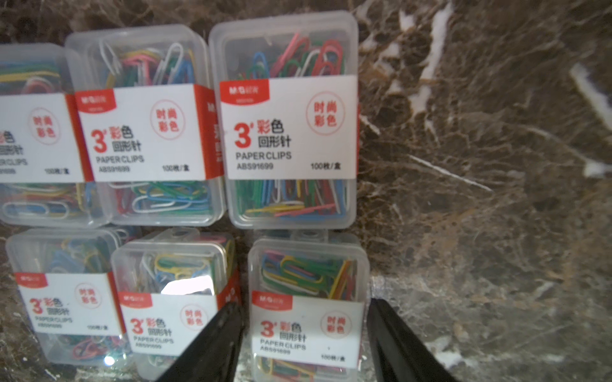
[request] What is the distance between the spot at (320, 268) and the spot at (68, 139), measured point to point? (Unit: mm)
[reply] 112 mm
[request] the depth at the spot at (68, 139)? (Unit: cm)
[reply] 8.5 cm
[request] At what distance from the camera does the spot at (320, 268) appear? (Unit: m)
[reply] 0.090 m
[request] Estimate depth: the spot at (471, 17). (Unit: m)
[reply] 0.084 m
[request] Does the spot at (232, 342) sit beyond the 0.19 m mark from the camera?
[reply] no
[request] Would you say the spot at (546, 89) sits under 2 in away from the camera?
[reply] no
